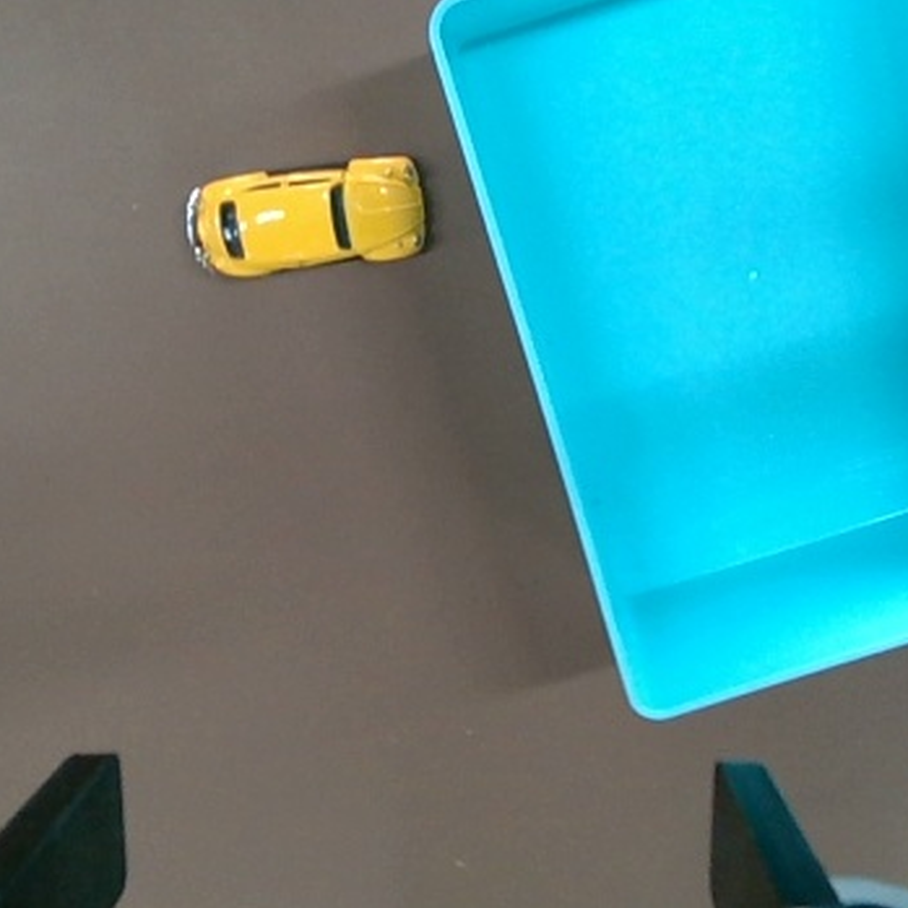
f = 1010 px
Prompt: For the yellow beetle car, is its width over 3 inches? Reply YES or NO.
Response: NO

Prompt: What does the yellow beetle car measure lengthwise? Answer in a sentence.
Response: It's 4.4 inches long.

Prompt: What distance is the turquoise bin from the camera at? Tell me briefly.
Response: About 19.1 inches.

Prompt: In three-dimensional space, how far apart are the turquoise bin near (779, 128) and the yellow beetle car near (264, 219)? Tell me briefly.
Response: Close to 9.8 inches.

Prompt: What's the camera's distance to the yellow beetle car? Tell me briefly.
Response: Somewhere near 17.8 inches.

